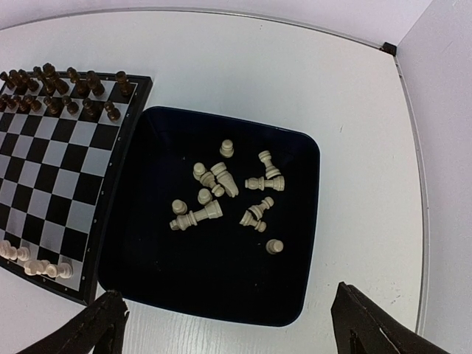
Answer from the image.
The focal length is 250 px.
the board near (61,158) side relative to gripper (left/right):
Left.
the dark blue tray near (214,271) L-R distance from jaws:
0.6 inches to the left.
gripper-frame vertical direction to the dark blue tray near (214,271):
Down.
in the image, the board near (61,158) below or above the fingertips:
Above.
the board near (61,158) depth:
10.2 inches.
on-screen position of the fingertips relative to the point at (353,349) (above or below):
Above.
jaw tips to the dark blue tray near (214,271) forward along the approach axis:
4.7 inches.
